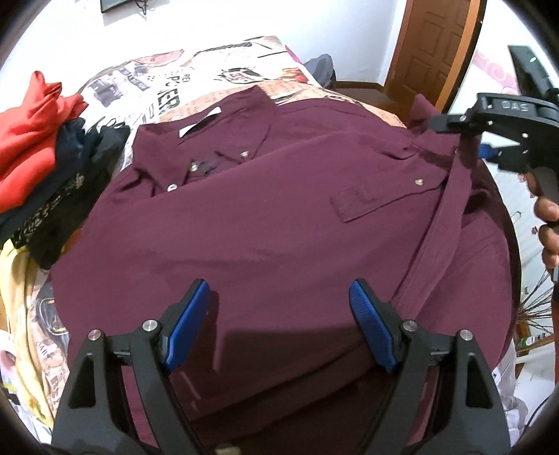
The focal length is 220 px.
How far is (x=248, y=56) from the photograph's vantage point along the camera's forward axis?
521mm

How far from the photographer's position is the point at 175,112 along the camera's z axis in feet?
0.868

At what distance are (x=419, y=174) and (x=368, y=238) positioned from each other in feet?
0.305

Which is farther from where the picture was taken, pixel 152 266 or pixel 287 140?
pixel 287 140

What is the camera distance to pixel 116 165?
285 mm

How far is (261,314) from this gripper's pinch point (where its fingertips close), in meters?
0.024

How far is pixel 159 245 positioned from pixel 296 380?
141 millimetres

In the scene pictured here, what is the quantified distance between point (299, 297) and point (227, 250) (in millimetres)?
59

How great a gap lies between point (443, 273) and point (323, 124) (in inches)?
7.79

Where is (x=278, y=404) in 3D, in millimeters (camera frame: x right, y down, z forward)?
(-1, 88, 79)

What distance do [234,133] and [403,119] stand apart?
1841mm

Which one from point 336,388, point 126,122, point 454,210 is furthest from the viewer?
point 126,122

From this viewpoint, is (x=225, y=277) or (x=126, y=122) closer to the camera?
(x=225, y=277)

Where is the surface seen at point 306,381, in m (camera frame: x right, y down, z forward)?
(0.013, 0.077, 0.086)

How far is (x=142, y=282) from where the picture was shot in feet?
0.443

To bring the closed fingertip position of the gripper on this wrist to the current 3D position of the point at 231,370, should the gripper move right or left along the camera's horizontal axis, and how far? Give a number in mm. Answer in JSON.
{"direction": "left", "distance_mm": 27}

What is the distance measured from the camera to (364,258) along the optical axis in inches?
4.98

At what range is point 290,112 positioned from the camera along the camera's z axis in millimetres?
244

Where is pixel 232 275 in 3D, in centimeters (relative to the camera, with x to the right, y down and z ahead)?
(-3.1, 3.2, 13.4)

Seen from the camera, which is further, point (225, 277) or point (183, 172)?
point (183, 172)

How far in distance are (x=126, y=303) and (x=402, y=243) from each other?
20.3cm

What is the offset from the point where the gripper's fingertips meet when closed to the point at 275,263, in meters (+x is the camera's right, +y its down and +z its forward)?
(-0.003, -0.012, 0.003)

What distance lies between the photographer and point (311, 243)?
0.449 feet

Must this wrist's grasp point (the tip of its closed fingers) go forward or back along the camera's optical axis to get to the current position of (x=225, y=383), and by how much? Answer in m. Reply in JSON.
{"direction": "back", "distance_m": 0.040}

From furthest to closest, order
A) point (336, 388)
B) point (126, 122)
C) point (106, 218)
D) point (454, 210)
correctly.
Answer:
point (126, 122)
point (106, 218)
point (454, 210)
point (336, 388)

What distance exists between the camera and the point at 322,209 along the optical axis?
15.0 centimetres

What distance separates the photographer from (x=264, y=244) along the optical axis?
0.466ft
